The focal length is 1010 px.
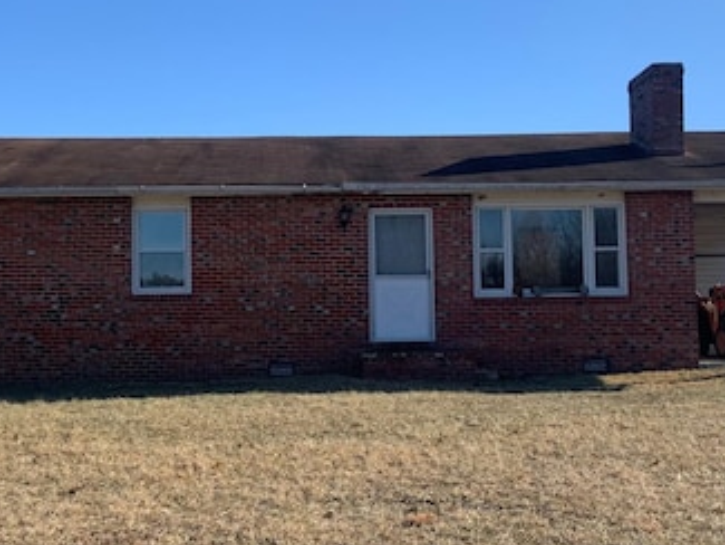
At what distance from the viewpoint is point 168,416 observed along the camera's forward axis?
9612 mm

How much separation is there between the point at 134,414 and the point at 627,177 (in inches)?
300

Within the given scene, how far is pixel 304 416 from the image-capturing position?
31.1 ft

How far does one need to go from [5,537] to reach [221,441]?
9.79 ft

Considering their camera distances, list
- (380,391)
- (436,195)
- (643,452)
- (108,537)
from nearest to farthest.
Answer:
(108,537), (643,452), (380,391), (436,195)

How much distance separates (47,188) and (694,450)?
8.83m

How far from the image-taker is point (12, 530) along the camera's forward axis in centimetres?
545

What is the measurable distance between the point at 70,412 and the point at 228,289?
3.75 m

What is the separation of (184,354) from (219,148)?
4152mm

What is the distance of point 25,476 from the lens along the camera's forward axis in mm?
6839

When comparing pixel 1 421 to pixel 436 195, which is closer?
pixel 1 421

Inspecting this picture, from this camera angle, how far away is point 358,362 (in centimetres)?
1336

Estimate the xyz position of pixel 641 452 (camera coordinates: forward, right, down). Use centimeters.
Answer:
(768, 212, 137)

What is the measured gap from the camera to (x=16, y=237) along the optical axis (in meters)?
13.3

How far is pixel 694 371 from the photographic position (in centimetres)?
1369

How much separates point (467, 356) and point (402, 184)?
96.5 inches

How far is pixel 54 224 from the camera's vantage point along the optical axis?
13330mm

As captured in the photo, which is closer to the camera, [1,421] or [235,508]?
[235,508]

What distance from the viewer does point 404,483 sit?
6.59 meters

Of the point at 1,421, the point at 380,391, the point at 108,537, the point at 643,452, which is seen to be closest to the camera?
the point at 108,537

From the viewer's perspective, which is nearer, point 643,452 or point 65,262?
point 643,452

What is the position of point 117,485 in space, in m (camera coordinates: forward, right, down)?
(6.55, -1.60, 1.39)

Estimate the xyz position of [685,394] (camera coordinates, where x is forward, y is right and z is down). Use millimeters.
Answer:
(11377, 3641, 1371)
